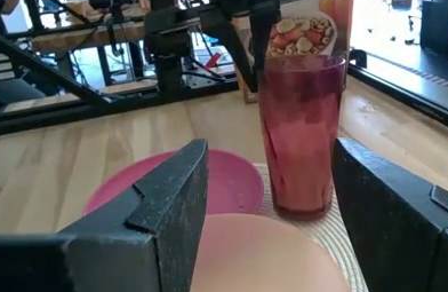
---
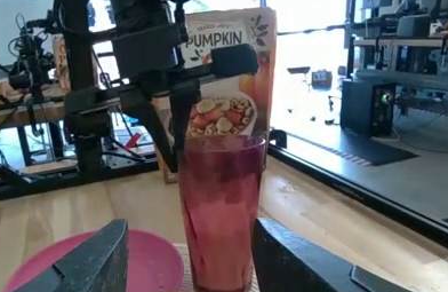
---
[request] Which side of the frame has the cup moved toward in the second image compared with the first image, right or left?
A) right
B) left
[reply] B
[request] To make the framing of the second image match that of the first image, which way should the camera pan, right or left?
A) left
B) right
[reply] A
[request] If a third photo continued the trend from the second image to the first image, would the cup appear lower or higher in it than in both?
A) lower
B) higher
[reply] B
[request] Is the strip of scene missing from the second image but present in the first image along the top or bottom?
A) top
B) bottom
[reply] B
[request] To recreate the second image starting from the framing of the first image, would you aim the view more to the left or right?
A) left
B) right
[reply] B
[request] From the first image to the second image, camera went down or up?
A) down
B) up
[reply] B
